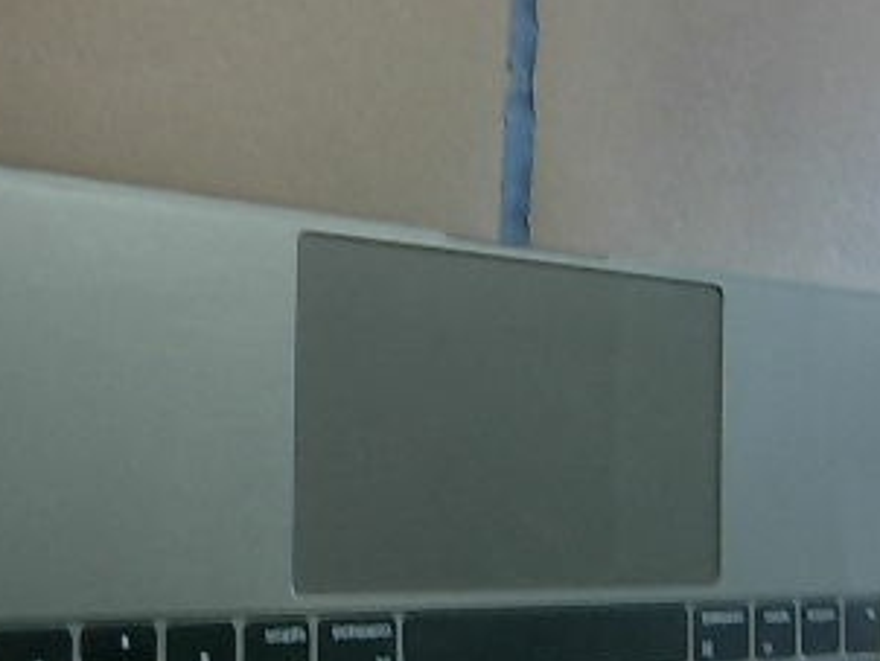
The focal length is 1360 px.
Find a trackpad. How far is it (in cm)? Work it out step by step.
Location: (511, 412)
Endpoints: (508, 257), (508, 589)
Size in pixels = 589 − 257 = 332 px
Physical size ≈ 8.5 cm
Depth = focal length × physical size ÷ size in pixels = 1360 × 8.5 ÷ 332 = 34.8 cm
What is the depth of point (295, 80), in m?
0.325
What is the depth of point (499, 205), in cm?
35.5
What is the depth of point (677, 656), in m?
0.376
